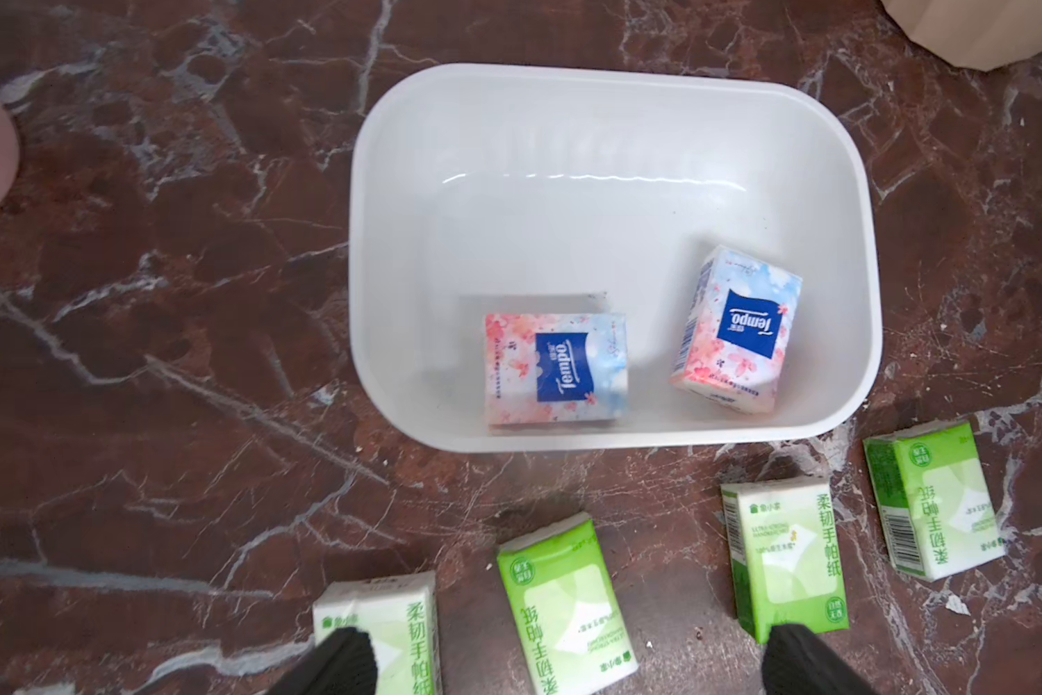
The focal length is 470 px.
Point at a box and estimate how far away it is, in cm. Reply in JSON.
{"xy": [781, 513], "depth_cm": 24.6}
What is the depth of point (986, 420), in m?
0.302
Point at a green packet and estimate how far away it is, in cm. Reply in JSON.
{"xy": [553, 568], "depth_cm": 23.0}
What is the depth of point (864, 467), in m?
0.288
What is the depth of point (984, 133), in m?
0.326
